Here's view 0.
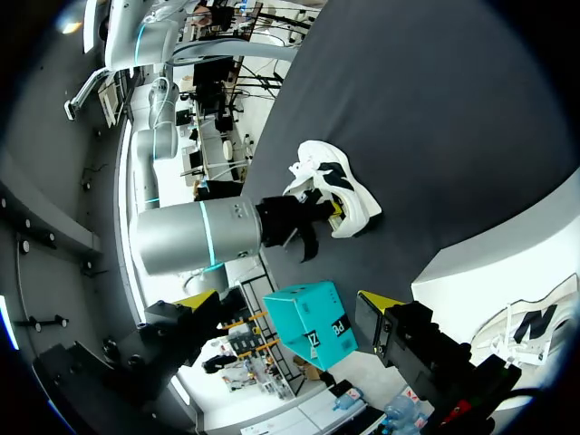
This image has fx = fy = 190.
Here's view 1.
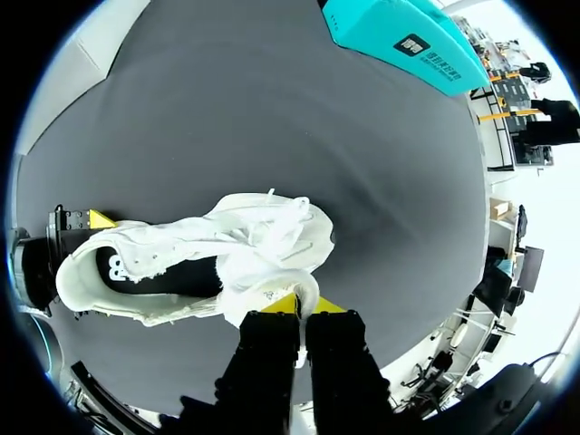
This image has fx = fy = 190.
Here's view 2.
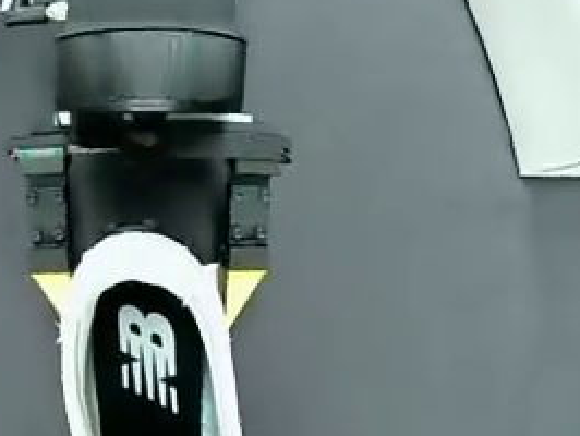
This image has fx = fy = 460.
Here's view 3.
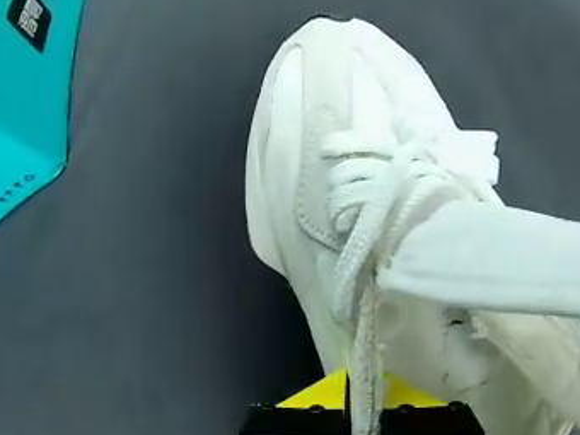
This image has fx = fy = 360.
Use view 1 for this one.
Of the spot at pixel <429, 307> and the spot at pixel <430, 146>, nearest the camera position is the spot at pixel <430, 146>.
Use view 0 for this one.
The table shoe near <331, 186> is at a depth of 38.9cm.
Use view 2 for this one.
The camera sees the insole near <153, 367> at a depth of 22.0cm.
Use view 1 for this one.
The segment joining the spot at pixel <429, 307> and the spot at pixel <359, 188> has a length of 36.0cm.
